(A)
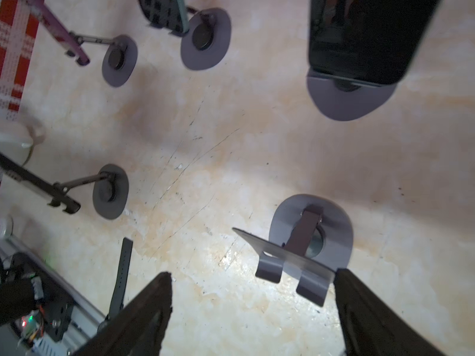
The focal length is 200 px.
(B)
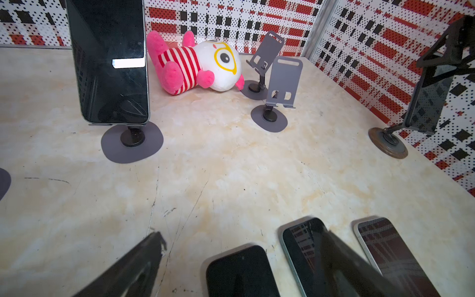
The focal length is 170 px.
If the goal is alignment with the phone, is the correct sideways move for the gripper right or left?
left
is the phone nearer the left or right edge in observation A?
right
